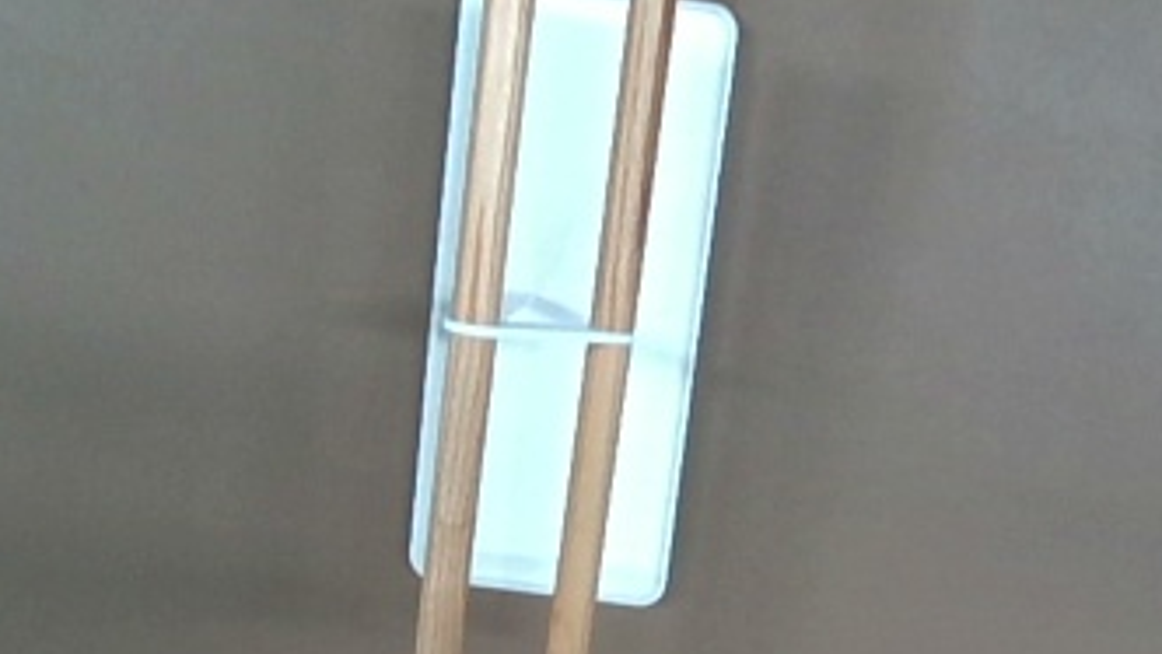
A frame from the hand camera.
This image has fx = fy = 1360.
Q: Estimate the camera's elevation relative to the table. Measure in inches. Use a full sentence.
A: The lens's height over the table is 21.7 inches.
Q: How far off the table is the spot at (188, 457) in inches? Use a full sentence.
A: The spot at (188, 457) is 0.0 inches above the table.
